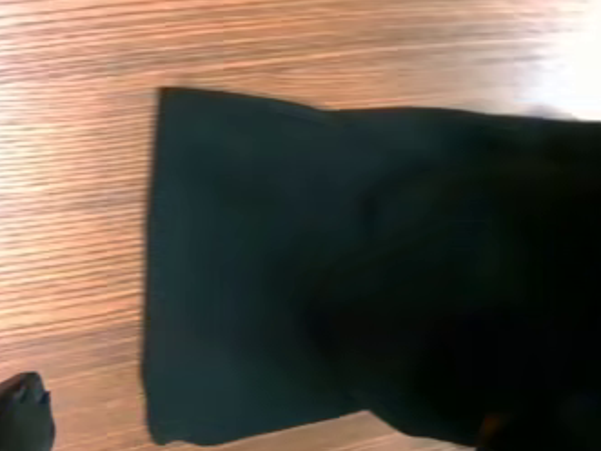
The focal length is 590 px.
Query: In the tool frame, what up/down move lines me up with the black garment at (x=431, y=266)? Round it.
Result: You'd move 3 in down.
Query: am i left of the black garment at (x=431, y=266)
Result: Yep
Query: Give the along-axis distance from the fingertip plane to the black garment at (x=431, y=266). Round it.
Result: The black garment at (x=431, y=266): 6 in.
